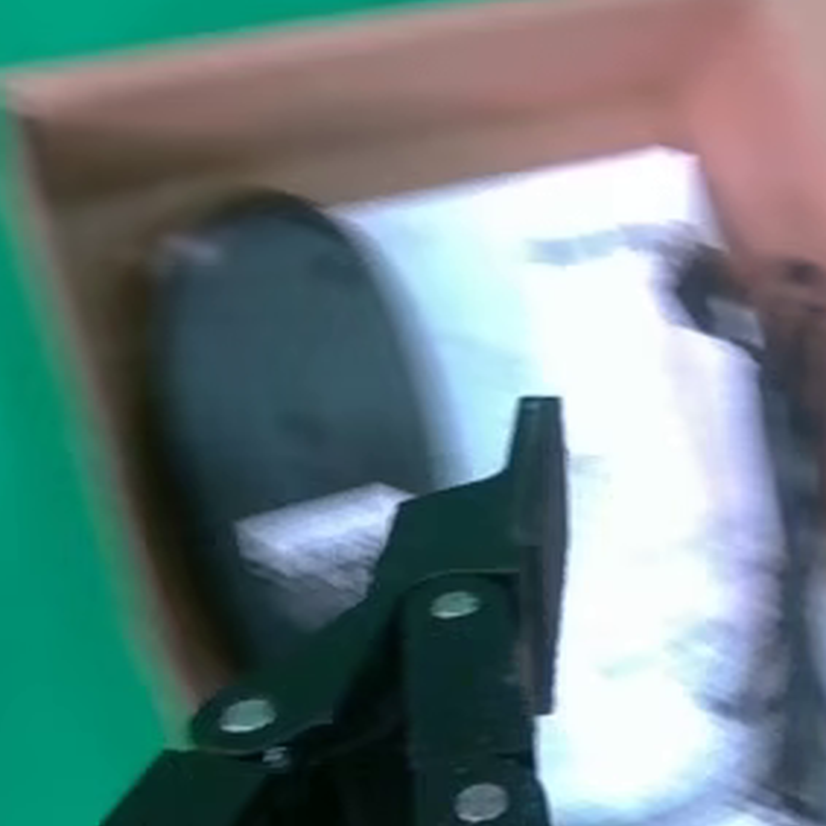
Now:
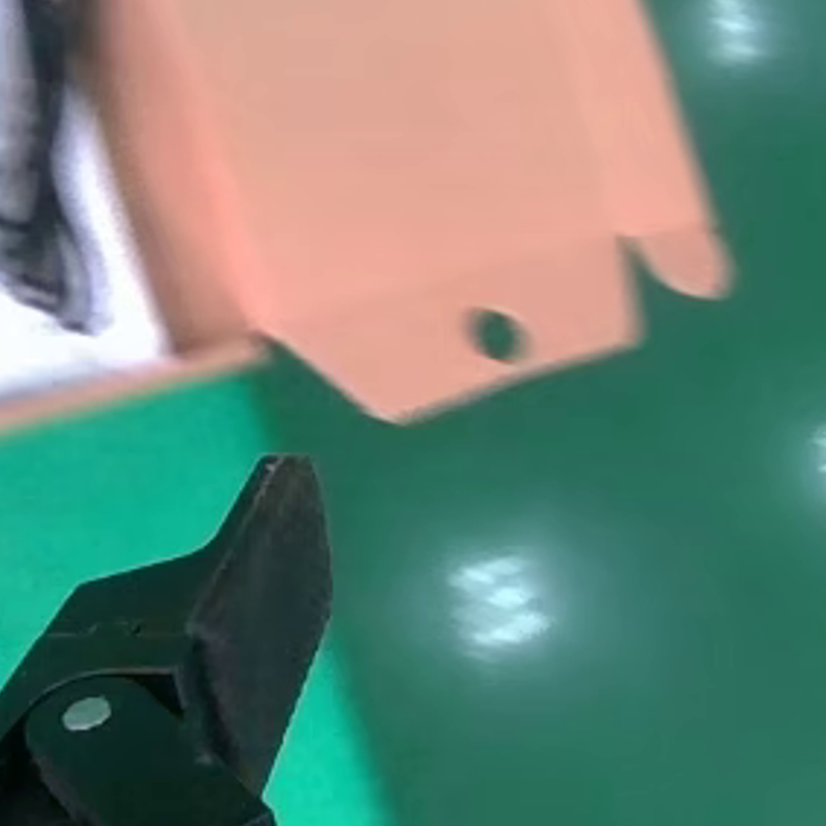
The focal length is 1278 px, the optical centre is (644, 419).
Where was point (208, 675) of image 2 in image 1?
on the gripper
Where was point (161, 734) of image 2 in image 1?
on the gripper
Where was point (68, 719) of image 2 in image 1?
on the gripper
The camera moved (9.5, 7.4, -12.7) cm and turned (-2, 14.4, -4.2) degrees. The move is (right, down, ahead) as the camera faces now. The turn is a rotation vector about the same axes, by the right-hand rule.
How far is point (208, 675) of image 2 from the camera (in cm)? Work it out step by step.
In image 1: it moves with the camera, so can't triangulate
Depth by eye ~ 11.2 cm
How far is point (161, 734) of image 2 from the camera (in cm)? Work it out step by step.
In image 1: it moves with the camera, so can't triangulate
Depth by eye ~ 9.7 cm
